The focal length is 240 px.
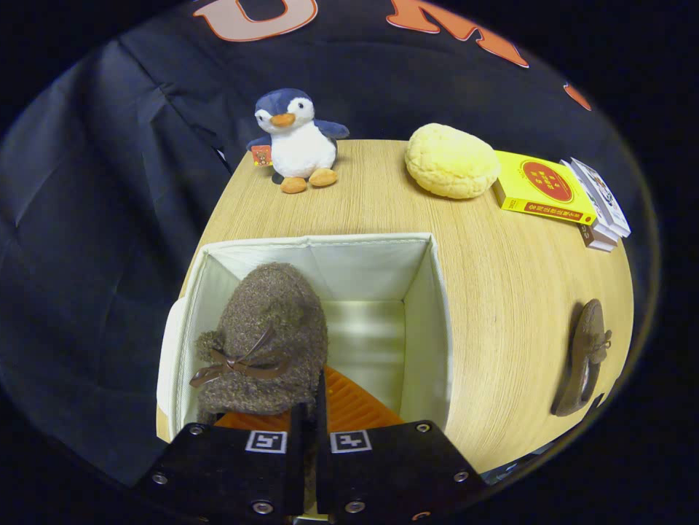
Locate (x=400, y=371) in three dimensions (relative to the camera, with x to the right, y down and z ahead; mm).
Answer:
(66, 146, 254)

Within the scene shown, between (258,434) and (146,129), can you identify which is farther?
(146,129)

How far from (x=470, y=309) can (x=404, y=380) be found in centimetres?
14.3

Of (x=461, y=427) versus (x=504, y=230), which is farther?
(x=504, y=230)

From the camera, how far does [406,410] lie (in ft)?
0.664

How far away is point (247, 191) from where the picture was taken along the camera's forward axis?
0.447 metres

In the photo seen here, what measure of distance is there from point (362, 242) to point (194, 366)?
0.172m

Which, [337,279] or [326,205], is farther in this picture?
[326,205]

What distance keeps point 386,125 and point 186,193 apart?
0.698 m

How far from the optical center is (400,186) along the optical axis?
0.418 meters

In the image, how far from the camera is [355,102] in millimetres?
476

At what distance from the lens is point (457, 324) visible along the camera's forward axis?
29.2 cm

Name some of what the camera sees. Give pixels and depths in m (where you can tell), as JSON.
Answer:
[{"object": "plush penguin", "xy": [295, 139], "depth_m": 0.346}, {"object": "brown fuzzy shoe", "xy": [267, 335]}, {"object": "yellow book", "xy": [542, 189]}, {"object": "white fabric storage box", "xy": [429, 291], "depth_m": 0.181}, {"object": "yellow bun-shaped cushion", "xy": [451, 161], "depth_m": 0.311}]

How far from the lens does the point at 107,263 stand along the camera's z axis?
0.394 metres

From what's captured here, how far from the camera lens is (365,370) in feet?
0.845

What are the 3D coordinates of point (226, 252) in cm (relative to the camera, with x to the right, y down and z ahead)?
(-10.4, -1.1, 18.6)

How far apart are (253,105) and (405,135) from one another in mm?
445

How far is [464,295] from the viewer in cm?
31.1
